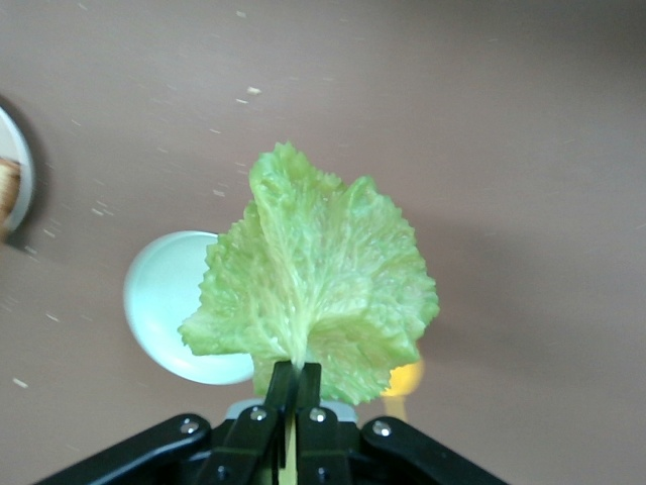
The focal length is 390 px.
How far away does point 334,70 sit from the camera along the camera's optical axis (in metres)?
0.420

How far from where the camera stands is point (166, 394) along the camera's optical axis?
54.2 centimetres

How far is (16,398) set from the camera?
1.870 feet

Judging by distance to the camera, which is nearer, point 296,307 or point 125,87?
point 296,307

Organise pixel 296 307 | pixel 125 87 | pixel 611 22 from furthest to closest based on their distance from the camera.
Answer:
pixel 125 87
pixel 611 22
pixel 296 307

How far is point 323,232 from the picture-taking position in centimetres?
16.5

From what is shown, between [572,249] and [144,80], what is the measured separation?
52.2cm

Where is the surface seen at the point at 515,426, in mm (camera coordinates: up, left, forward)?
(-234, -243, 495)

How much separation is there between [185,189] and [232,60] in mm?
158

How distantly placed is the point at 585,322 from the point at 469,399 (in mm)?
166

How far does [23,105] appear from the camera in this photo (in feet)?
1.526

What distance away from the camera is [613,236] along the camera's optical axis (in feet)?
1.408

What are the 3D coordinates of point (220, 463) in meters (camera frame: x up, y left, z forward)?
(-0.050, 0.024, 0.089)

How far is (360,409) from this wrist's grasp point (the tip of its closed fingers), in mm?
390

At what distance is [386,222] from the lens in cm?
17.3

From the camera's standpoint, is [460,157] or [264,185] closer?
[264,185]

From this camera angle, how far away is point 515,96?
0.407 meters

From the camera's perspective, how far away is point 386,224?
173mm

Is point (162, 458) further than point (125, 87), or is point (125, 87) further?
point (125, 87)

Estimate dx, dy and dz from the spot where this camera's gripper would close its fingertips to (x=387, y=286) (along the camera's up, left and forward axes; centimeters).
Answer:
(4.1, -3.8, 0.7)

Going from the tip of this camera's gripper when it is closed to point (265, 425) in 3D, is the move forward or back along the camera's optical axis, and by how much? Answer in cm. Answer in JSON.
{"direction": "back", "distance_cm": 5.1}

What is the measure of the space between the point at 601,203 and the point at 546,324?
0.150 metres

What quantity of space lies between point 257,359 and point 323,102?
1.105 feet

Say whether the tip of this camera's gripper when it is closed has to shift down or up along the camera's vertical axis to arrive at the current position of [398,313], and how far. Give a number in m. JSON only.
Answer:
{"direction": "up", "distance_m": 0.030}

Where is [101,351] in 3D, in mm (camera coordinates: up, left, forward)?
(-148, 310, 536)

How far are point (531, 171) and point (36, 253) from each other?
618mm

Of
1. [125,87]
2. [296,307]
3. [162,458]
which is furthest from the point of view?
[125,87]
